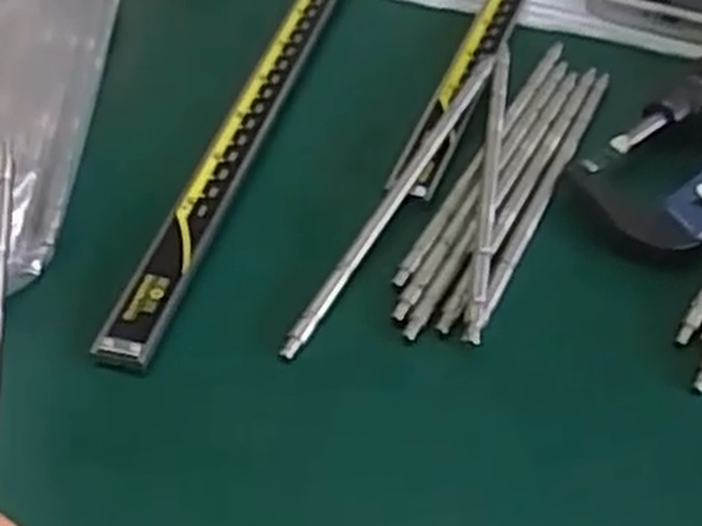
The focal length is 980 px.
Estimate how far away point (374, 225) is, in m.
0.325
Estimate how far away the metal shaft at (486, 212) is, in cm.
33.4
